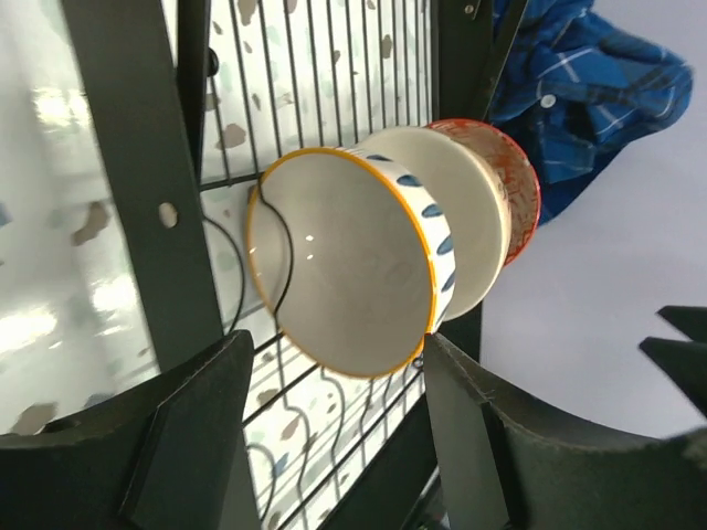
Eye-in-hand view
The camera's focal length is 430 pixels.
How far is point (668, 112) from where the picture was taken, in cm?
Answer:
39.2cm.
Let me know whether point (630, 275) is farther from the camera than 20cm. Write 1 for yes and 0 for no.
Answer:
1
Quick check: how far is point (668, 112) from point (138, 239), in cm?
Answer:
45.5cm.
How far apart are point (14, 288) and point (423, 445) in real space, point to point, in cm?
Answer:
32.1cm.
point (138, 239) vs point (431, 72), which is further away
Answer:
Point (431, 72).
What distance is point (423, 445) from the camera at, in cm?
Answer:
37.5cm.
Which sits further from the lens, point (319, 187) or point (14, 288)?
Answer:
Point (319, 187).
